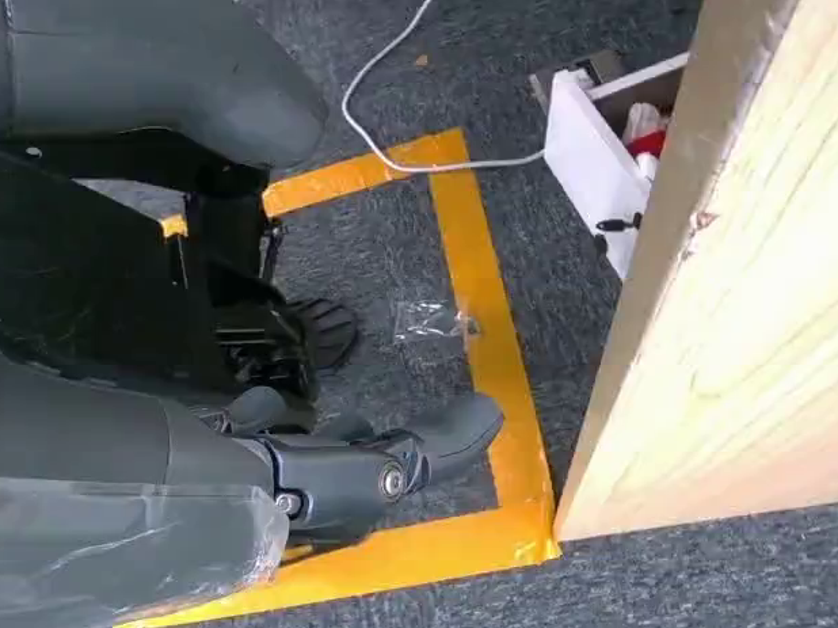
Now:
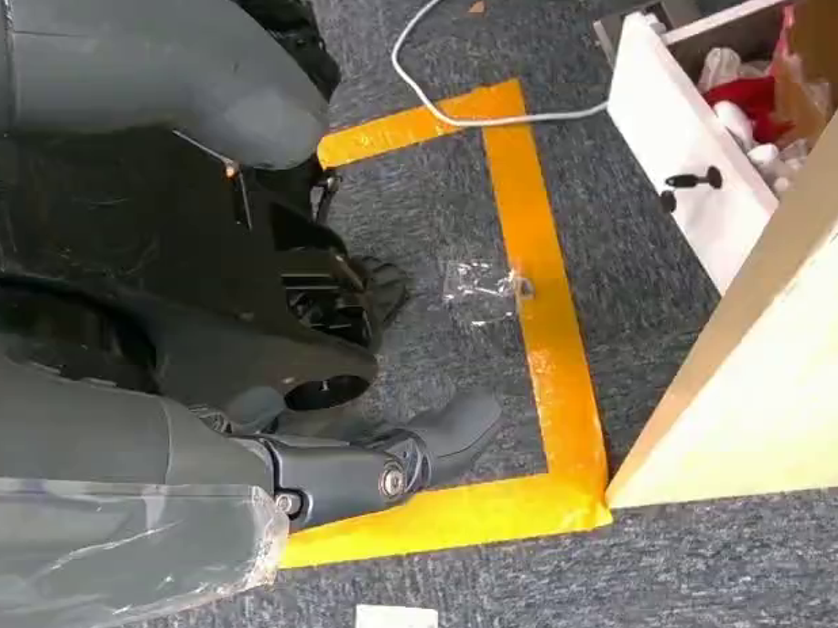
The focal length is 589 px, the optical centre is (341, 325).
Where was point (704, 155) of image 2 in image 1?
[628, 201]
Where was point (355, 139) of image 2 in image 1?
[307, 184]
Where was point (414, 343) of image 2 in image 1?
[367, 383]
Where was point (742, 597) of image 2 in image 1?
[684, 624]
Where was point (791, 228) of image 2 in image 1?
[632, 305]
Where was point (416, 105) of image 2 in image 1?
[366, 152]
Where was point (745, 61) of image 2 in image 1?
[663, 115]
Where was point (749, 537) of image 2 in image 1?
[688, 565]
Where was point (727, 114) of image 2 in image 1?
[647, 164]
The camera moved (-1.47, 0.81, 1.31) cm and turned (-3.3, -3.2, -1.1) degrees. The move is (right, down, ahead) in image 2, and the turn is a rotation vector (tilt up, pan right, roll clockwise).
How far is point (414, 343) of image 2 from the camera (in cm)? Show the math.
Same point in image 1: (367, 383)
Lens distortion: small
Corrected for the turn = (367, 383) rotated by (3.3, 3.2, 1.1) degrees = (399, 350)
Parallax in x = 399 - 414 = -15 px
Pixels from centre = 399 - 341 = 58 px
Depth = (focal length * move right - pixels from centre * move ahead) / parallax = (589 * (-1.47) - 58 * 1.31) / (-15) = (-865.83 - 75.98) / (-15) = -941.81 / (-15) = 62.8 cm
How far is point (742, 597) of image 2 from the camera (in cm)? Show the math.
Same point in image 1: (684, 624)
Lens distortion: small
Corrected for the turn = (684, 624) rotated by (3.3, 3.2, 1.1) degrees = (714, 599)
Parallax in x = 714 - 742 = -28 px
Pixels from centre = 714 - 341 = 373 px
Depth = (focal length * move right - pixels from centre * move ahead) / parallax = (589 * (-1.47) - 373 * 1.31) / (-28) = (-865.83 - 488.63) / (-28) = -1354.46 / (-28) = 48.4 cm
